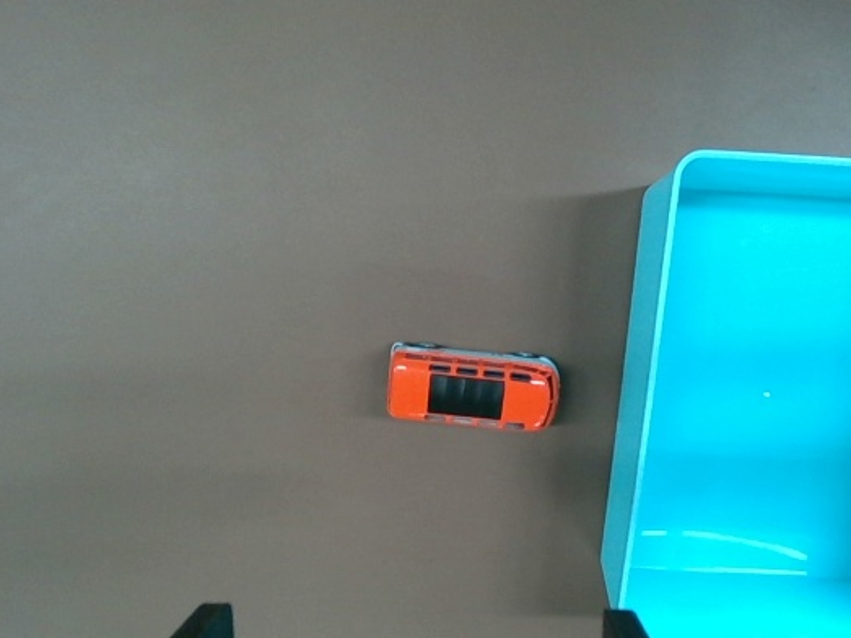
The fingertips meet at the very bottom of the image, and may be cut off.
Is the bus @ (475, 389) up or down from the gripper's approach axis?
Move the gripper up.
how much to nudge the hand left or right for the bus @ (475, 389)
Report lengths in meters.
Estimate: 0.021 m to the right.
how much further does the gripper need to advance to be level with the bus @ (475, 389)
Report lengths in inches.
Around 10.5 in forward.
